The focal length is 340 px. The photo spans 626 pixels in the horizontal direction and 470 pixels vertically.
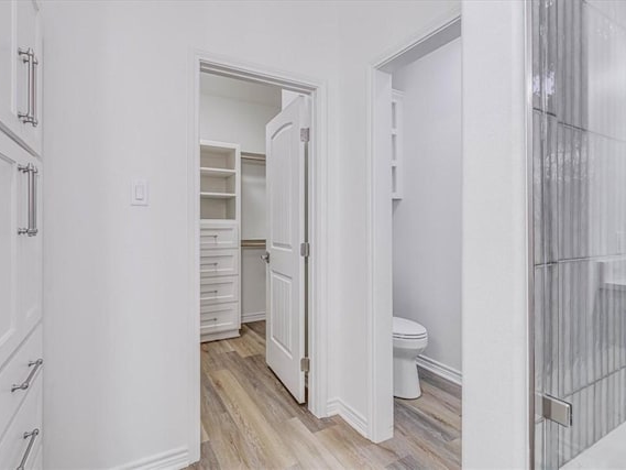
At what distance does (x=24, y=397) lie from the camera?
3.26 feet

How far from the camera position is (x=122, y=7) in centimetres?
150

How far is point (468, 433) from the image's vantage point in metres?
0.89

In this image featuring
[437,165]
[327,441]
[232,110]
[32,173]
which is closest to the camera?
[32,173]

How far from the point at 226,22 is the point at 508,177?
5.42 ft

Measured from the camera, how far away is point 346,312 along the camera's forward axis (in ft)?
6.90

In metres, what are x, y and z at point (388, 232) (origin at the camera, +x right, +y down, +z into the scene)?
(0.43, -0.01, 1.94)

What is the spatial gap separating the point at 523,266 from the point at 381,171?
46.7 inches

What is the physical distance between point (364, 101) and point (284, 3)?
75 cm

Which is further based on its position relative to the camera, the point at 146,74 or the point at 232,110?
the point at 232,110

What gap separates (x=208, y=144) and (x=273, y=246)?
5.18ft

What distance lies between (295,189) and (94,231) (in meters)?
1.21

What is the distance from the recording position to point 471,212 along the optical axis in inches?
35.0

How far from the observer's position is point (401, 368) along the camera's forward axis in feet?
7.74

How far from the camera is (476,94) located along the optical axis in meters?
0.87

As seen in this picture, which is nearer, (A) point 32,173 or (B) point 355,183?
(A) point 32,173

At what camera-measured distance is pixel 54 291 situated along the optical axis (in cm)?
137

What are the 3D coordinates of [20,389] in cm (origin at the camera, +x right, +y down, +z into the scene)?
(-81, 43, 91)

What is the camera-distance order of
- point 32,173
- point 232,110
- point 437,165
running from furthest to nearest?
point 232,110, point 437,165, point 32,173

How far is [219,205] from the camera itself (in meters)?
4.05

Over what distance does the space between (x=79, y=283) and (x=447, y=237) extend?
7.68ft

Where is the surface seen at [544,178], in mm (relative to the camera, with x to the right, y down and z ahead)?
(519, -127, 787)

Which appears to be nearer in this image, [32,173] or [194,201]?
[32,173]
